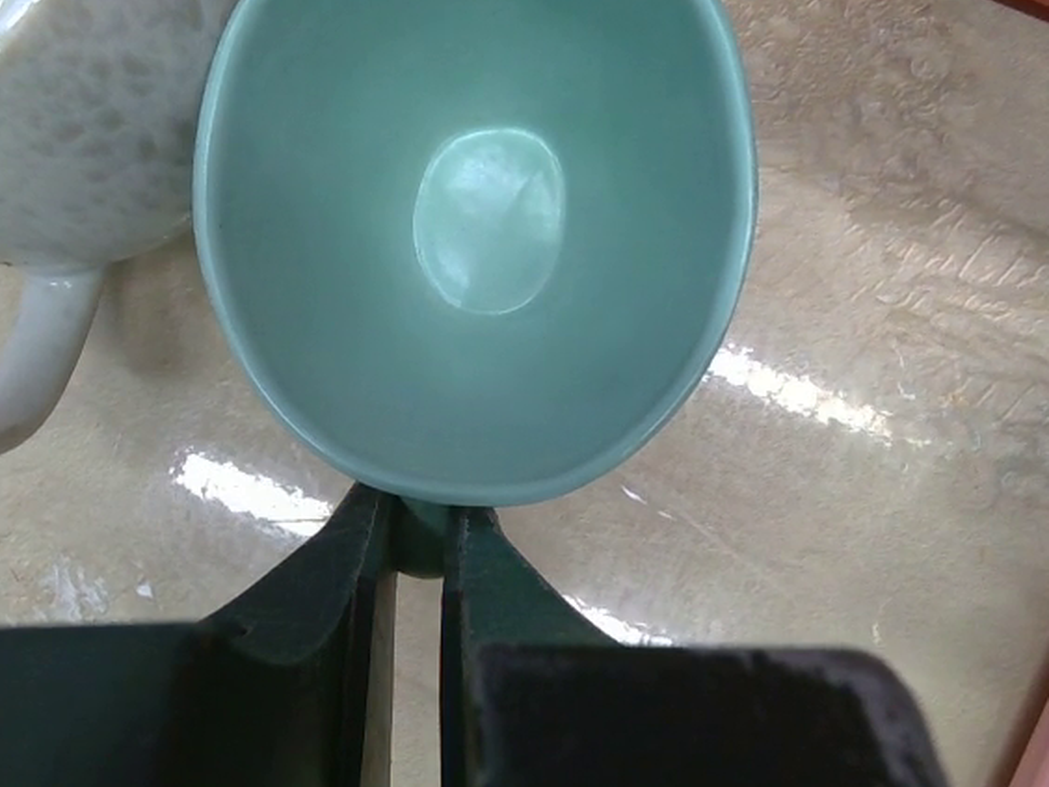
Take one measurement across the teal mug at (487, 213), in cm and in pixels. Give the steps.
Physical span ≈ 8.5 cm
Edges: (196, 213), (754, 213)
Apparent span = 754 - 196 = 558 px
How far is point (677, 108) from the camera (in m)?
0.115
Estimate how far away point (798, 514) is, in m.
0.173
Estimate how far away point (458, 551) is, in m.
0.102
